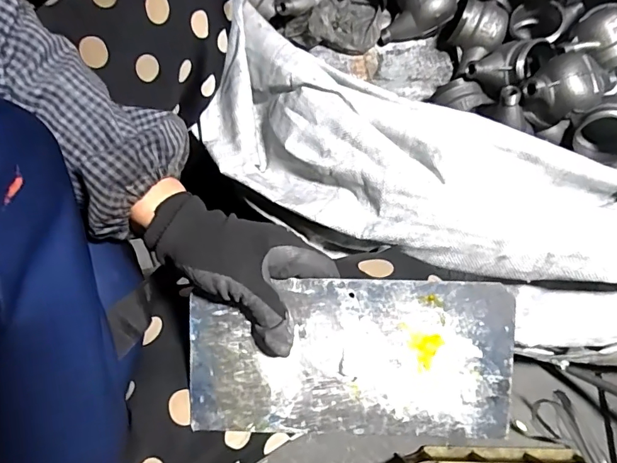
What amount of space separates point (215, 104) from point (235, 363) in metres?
0.387

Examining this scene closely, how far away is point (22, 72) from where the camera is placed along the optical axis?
28.9 cm

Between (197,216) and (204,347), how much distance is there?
0.100 m

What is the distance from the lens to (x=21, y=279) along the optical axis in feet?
0.725

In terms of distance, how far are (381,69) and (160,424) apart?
65.4 cm

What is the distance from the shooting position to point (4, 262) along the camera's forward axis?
0.212 meters

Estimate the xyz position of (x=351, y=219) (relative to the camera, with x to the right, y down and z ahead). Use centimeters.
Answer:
(5.0, -1.3, 51.7)

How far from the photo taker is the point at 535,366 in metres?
0.760

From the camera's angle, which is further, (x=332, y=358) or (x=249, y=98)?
(x=249, y=98)

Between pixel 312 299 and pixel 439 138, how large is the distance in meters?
0.294

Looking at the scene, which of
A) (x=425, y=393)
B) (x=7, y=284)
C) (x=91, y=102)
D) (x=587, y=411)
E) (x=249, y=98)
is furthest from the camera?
(x=587, y=411)

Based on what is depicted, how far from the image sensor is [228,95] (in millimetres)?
584

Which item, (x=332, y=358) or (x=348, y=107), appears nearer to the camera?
(x=332, y=358)

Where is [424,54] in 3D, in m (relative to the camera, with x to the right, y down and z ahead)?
(0.201, -0.306, 0.775)

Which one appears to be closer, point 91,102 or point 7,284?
point 7,284

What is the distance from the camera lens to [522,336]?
58.2 centimetres

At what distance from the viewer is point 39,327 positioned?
0.758 ft

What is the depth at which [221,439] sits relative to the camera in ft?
1.136

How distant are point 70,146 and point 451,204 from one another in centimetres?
36.0

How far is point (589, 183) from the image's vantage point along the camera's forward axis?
518mm

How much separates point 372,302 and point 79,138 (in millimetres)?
233

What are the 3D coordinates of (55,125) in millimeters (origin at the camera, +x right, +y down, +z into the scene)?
(-167, -70, 297)

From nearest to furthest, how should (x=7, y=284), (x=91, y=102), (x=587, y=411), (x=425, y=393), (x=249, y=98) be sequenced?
1. (x=7, y=284)
2. (x=91, y=102)
3. (x=425, y=393)
4. (x=249, y=98)
5. (x=587, y=411)
